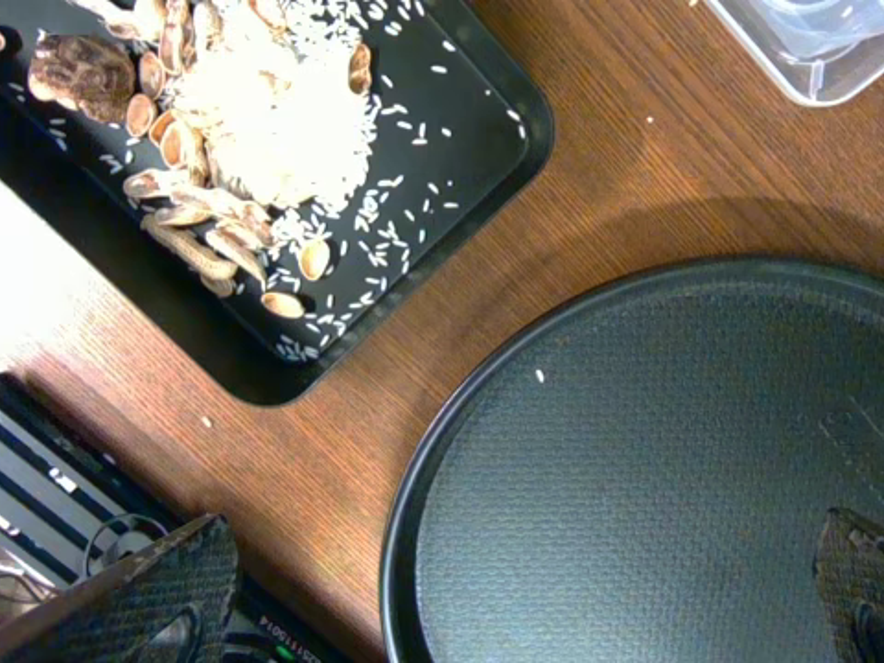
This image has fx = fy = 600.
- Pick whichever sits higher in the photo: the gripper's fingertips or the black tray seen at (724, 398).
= the black tray seen at (724, 398)
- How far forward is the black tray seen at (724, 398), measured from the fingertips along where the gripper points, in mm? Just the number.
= 196
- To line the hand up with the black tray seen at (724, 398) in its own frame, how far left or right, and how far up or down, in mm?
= right 101, then down 96
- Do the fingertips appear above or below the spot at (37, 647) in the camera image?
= above
